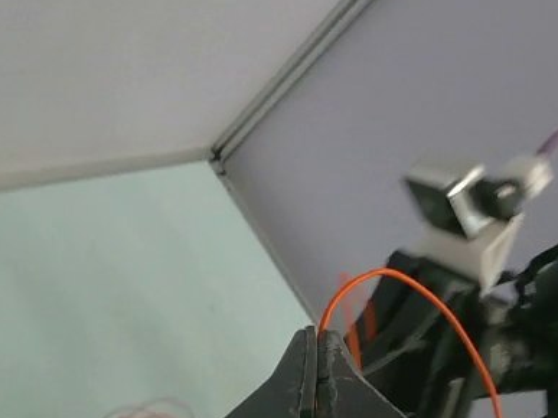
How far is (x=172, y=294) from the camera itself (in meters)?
0.775

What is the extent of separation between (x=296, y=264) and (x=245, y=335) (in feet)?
0.796

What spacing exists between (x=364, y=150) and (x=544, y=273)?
0.609m

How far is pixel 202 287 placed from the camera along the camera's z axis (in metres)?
0.816

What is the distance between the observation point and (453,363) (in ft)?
0.952

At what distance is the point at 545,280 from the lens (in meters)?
0.319

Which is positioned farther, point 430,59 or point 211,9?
point 430,59

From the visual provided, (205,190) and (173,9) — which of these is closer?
(173,9)

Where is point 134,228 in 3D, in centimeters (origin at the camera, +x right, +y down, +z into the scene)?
(-20.0, 2.9, 80.3)

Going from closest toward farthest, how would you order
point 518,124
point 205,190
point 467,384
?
point 467,384 → point 518,124 → point 205,190

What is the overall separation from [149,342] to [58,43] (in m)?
0.353

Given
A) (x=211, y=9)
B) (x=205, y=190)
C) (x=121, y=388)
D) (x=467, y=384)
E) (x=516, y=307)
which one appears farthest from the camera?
(x=205, y=190)

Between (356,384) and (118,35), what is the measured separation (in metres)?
0.624

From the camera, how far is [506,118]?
77.8 cm

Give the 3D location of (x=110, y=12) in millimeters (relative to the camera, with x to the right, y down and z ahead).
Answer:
(-172, -200, 613)

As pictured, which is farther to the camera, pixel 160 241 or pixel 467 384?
pixel 160 241

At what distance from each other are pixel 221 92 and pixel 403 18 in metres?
0.295

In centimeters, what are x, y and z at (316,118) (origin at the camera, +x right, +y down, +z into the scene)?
(6.4, -14.8, 95.6)

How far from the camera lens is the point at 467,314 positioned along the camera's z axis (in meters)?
0.289

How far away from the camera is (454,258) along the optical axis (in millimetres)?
303

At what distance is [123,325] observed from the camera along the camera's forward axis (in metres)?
0.700

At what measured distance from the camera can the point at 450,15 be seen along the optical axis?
80.4 cm

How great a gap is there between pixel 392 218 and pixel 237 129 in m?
0.327
